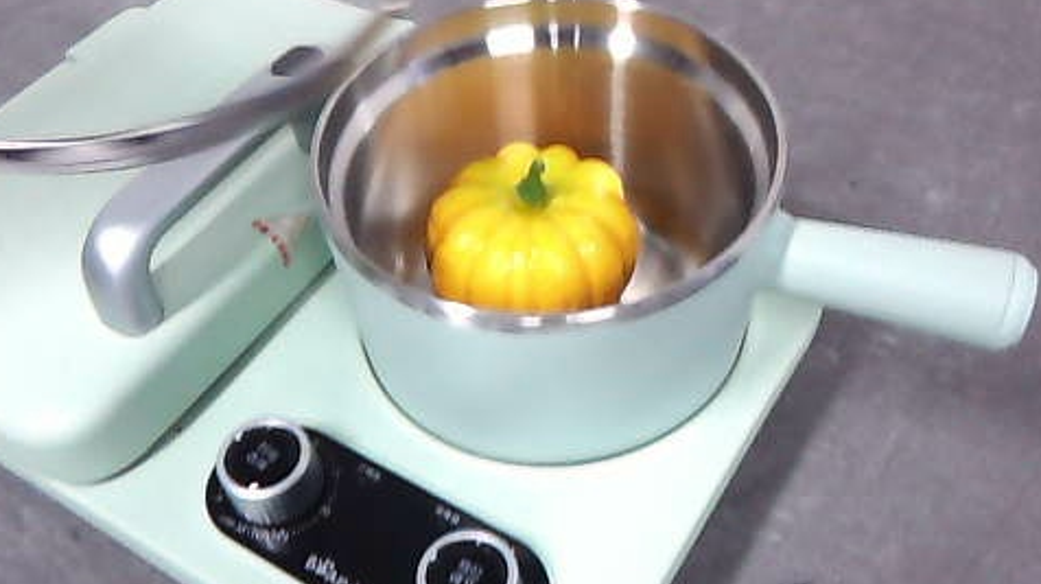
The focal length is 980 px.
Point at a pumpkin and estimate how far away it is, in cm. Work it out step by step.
Position in the image: (532, 228)
Opposite edges: (427, 227), (641, 227)
Size in the image = 641 − 427 = 214 px
Real size ≈ 7.9 cm
Depth = focal length × real size / size in the image = 980 × 7.9 / 214 = 36.2 cm
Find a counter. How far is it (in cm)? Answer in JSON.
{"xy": [1022, 523], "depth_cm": 39.1}
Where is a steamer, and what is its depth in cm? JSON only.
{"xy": [554, 381], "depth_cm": 30.8}
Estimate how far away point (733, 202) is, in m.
0.33
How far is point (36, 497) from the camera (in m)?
0.42
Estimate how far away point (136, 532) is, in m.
0.35
